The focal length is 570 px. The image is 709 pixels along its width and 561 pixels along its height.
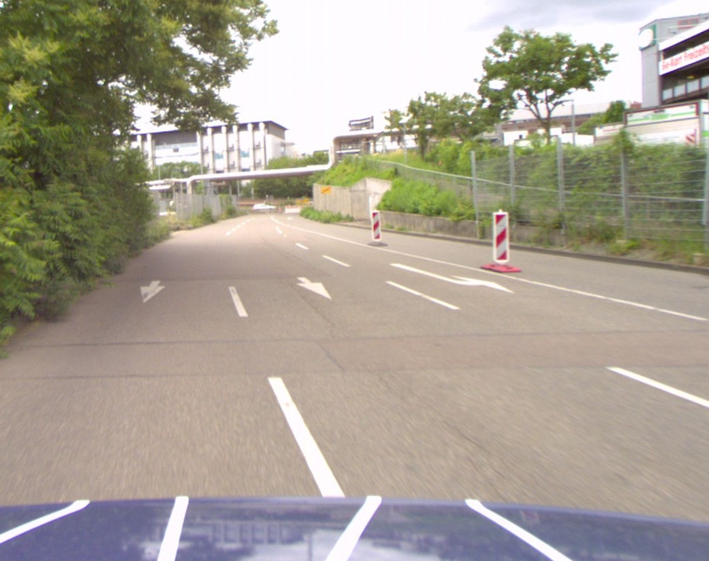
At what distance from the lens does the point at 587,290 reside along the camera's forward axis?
11091mm

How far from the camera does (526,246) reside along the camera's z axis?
19.0 metres

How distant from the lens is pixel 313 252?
58.8 ft

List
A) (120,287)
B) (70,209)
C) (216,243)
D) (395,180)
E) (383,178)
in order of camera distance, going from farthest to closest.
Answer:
(383,178) > (395,180) > (216,243) > (120,287) > (70,209)

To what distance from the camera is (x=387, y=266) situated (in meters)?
14.2

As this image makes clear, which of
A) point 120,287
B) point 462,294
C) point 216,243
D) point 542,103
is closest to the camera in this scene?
point 462,294

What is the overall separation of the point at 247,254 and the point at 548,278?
8275 millimetres

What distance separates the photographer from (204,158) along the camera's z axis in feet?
175

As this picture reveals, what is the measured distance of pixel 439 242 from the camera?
21.8m

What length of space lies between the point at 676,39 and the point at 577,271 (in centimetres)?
7472

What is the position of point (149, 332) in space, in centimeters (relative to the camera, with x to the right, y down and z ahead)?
(-278, 74, 738)

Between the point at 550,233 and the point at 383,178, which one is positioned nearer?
the point at 550,233

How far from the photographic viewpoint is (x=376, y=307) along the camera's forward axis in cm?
887

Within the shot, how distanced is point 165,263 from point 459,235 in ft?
38.8

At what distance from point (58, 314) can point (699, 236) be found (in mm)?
12648

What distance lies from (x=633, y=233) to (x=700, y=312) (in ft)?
22.8

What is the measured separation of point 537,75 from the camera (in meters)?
27.9

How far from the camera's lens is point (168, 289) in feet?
37.3

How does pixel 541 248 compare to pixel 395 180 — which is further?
pixel 395 180

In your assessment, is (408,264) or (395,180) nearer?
(408,264)

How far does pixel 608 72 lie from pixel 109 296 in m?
24.3

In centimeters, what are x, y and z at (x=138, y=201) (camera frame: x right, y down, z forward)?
(-681, -244, 1683)

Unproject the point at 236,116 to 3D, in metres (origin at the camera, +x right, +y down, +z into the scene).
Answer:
(-4.04, -5.56, 18.73)
